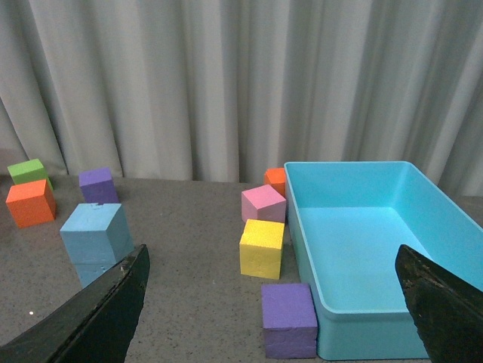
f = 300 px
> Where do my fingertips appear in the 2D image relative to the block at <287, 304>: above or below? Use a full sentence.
The fingertips appear above the block at <287, 304> in the 2D image.
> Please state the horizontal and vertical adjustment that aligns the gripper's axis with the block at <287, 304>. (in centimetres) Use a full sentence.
The alignment correction needed for the block at <287, 304> in the gripper frame is 4 cm right and 22 cm down.
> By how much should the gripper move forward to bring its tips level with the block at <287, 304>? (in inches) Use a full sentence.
Depth-wise, along the approach, the block at <287, 304> lies in front of the fingers by 6 in.
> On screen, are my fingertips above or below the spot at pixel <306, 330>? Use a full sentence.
The fingertips appear above the spot at pixel <306, 330> in the picture.
